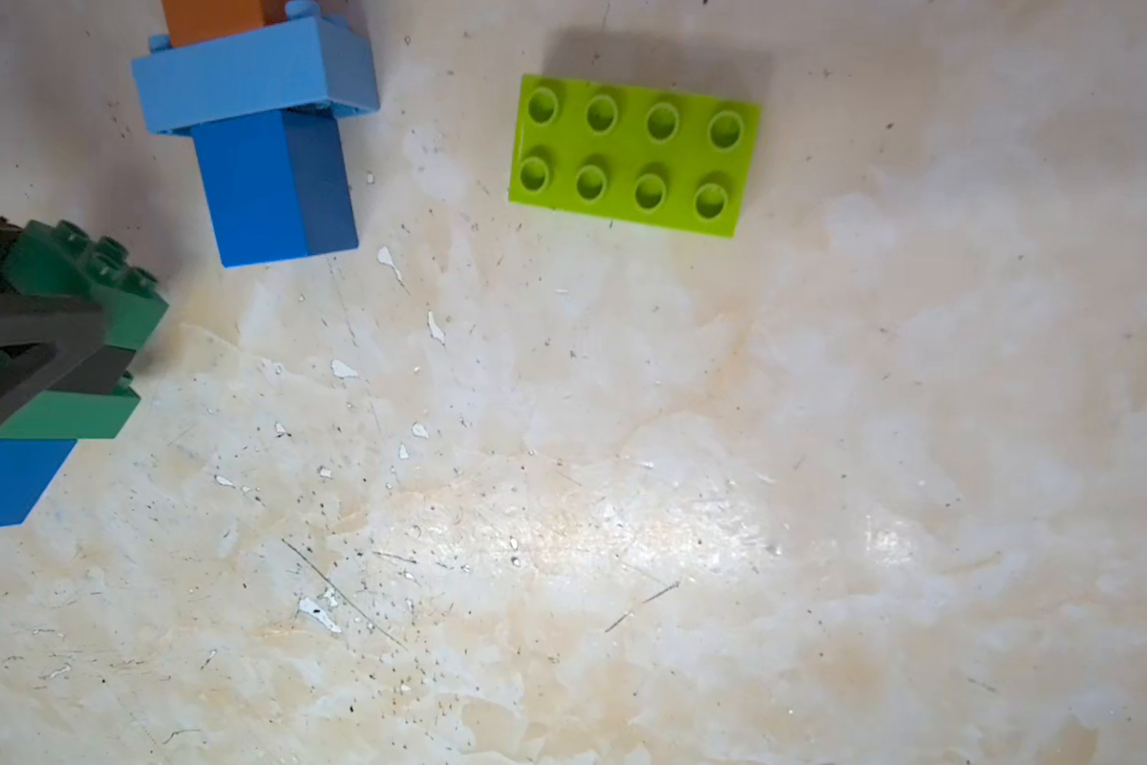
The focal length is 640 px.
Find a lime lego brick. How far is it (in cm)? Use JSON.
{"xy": [617, 153], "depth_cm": 17.5}
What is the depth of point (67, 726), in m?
0.351
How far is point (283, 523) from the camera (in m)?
0.268
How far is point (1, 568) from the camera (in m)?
0.325
